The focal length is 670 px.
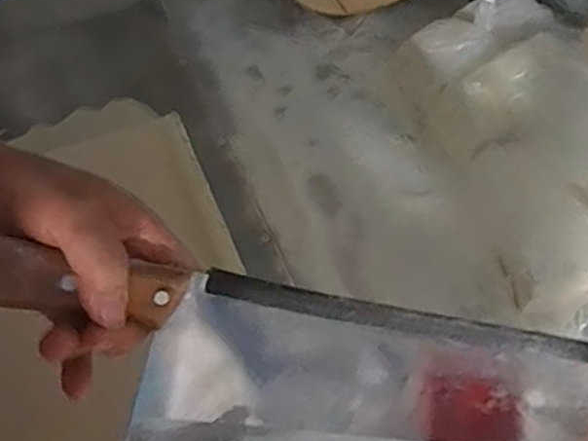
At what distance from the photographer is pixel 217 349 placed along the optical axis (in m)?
0.346

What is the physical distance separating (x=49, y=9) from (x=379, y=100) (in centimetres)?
43.9

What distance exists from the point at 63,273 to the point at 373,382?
188mm

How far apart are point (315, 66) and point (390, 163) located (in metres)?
0.161

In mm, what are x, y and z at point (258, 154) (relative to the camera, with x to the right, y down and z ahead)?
(-41, -77, 768)

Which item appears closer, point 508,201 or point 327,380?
point 327,380

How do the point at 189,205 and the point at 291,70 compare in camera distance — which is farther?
the point at 291,70

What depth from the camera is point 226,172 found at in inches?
28.84

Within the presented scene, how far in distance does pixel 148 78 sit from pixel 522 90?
1.393ft

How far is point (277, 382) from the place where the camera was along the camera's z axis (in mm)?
364

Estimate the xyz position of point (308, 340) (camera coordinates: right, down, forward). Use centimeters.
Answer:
(0.7, 6.3, 36.9)

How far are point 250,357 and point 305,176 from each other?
431mm

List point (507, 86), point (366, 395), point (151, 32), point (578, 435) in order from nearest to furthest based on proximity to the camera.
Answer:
point (366, 395) < point (578, 435) < point (507, 86) < point (151, 32)

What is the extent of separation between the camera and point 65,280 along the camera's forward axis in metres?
0.298

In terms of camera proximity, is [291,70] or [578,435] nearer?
[578,435]

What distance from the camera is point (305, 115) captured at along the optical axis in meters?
0.807

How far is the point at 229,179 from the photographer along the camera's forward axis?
0.727 metres

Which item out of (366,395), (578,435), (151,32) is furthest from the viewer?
(151,32)

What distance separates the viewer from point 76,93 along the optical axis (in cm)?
80.3

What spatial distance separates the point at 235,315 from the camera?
0.348m

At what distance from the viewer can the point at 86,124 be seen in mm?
717

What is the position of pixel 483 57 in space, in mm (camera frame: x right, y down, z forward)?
(211, -183, 757)

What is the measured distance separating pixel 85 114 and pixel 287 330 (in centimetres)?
47.1
